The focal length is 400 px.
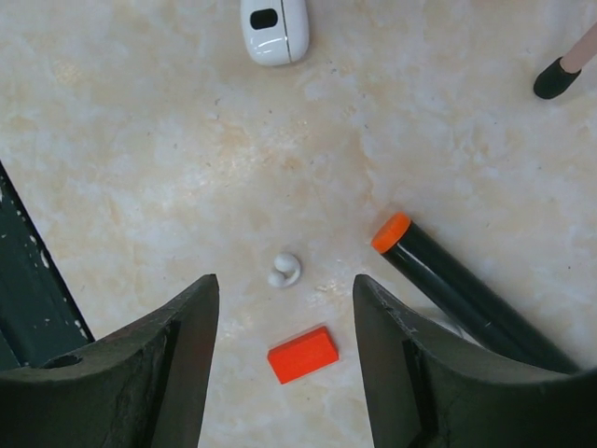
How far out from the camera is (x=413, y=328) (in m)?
0.094

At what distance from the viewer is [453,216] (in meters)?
0.300

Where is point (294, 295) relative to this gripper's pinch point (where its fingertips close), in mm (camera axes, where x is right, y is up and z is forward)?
(1, -34, 167)

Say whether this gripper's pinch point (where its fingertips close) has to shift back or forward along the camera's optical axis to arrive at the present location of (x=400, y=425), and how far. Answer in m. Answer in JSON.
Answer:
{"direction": "back", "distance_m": 0.063}

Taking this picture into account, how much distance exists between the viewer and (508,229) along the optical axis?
29.9cm

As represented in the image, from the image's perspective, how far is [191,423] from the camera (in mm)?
107

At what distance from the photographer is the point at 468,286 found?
277 millimetres

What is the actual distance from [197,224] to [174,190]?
0.101 ft

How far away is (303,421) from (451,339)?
0.911ft

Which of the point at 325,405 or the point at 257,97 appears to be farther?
the point at 325,405

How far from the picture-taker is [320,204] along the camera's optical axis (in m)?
0.305

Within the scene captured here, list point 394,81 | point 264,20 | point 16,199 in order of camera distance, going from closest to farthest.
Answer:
1. point 264,20
2. point 394,81
3. point 16,199

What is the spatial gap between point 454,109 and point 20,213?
1.131 feet

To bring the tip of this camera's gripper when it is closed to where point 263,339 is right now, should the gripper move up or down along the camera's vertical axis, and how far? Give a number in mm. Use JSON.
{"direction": "down", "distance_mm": 71}

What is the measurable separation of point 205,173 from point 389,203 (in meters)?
0.140

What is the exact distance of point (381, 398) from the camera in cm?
10.3

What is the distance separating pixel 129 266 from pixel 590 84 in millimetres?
368

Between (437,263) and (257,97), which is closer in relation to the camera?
(437,263)

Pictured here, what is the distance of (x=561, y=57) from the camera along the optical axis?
0.851 feet

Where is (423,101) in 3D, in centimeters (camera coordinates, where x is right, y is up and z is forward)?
(9.0, 8.8, 29.1)

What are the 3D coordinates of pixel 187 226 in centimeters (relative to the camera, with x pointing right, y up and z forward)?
(-8.7, -0.2, 31.3)

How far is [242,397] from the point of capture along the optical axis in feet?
1.080

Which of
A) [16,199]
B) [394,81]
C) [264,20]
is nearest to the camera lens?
[264,20]

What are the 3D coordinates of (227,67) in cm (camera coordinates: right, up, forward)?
(-5.2, 11.5, 29.6)

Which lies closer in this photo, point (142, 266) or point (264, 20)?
point (264, 20)

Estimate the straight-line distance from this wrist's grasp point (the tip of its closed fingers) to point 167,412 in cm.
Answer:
7.0

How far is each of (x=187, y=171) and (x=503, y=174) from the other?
0.235m
